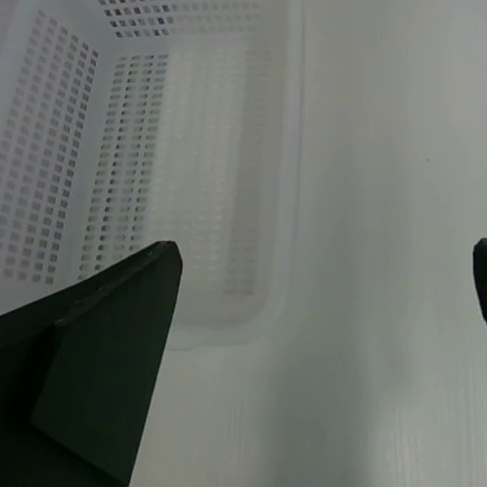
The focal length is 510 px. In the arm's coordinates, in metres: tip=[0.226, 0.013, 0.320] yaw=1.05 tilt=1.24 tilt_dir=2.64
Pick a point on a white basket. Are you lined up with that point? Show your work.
White basket: pixel (140, 124)
Spot straight below the gripper: (348, 339)
Error right in the picture ≈ -0.209 m
Error up in the picture ≈ 0.213 m
Picture right, in the arm's axes = (cos(yaw), sin(yaw)) = (cos(1.05), sin(1.05)) = (0.498, 0.867)
Picture up, in the arm's axes = (-sin(yaw), cos(yaw)) = (-0.867, 0.498)
Move = error right × picture right + error up × picture up = -0.209 × (0.498, 0.867) + 0.213 × (-0.867, 0.498) = (-0.289, -0.075) m
New position = tip + move = (0.226, 0.013) + (-0.289, -0.075) = (-0.063, -0.062) m
Length of the move = √((-0.289)² + (-0.075)²) = 0.299 m
Lined up (within 0.02 m)? 0.299 ≥ 0.02, so no
